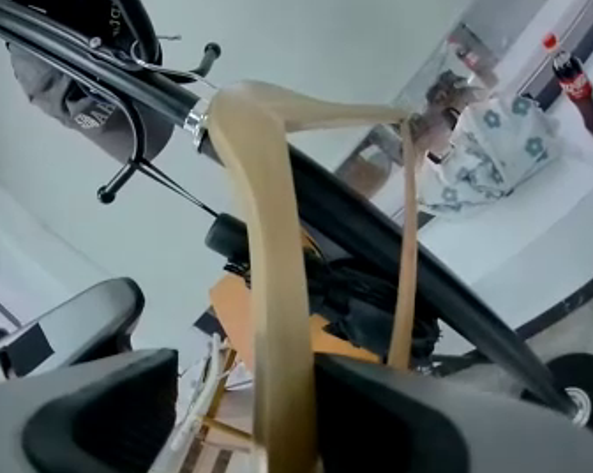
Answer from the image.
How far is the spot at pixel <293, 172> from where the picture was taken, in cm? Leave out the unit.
21.4
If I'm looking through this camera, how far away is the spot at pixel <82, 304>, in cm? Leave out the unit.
10.8
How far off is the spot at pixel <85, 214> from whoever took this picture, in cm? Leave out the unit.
100.4
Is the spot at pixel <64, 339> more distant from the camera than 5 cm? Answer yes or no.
yes
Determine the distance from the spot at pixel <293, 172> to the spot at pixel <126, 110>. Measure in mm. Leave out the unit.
168
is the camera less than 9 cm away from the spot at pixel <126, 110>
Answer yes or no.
no
